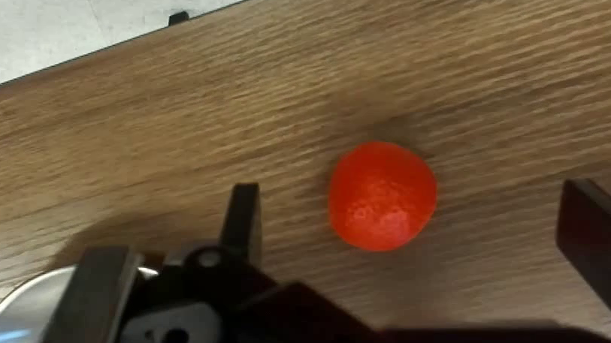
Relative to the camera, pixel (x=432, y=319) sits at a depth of 0.260 metres.
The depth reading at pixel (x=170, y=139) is 0.249 metres.
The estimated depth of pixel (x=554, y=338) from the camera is 0.095 metres.
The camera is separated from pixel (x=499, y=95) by 0.230 metres.
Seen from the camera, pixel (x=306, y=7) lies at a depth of 0.228 metres.
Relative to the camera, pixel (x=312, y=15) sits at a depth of 0.229 metres.
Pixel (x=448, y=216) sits 0.247 metres from the camera.
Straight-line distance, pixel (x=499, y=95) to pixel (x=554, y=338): 0.153 metres.
